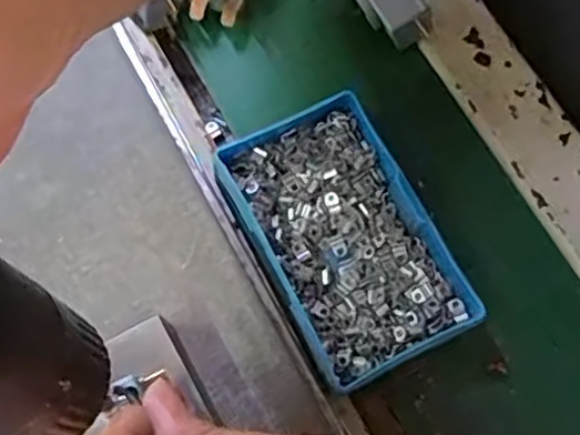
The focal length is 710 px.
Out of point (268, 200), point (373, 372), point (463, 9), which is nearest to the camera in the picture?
point (373, 372)

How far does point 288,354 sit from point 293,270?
0.137 feet

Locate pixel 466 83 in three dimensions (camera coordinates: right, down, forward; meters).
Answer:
(0.084, -0.064, 0.344)

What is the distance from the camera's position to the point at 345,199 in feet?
1.043

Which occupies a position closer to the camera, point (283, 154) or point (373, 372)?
point (373, 372)

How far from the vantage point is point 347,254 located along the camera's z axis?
1.029 feet

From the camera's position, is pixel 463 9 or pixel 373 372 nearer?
pixel 373 372

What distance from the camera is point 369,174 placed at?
1.046 ft

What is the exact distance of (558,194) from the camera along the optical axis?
1.069 feet

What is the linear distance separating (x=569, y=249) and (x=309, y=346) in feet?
0.408

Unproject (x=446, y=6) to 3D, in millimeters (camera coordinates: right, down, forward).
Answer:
(77, -104, 354)

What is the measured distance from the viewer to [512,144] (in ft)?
1.097

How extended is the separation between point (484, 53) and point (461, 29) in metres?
0.017

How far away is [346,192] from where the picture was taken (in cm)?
31.8

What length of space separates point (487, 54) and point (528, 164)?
0.058 m

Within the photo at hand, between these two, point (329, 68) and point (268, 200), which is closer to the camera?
point (268, 200)

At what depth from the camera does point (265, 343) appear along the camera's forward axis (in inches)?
10.95

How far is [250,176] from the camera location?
12.39 inches

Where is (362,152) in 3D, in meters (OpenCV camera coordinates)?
(0.032, -0.029, 0.320)

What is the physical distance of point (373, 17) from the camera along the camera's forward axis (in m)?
0.342

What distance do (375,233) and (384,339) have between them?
0.047 m

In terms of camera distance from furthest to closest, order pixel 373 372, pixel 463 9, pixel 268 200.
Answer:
pixel 463 9, pixel 268 200, pixel 373 372

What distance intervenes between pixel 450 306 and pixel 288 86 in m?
0.137
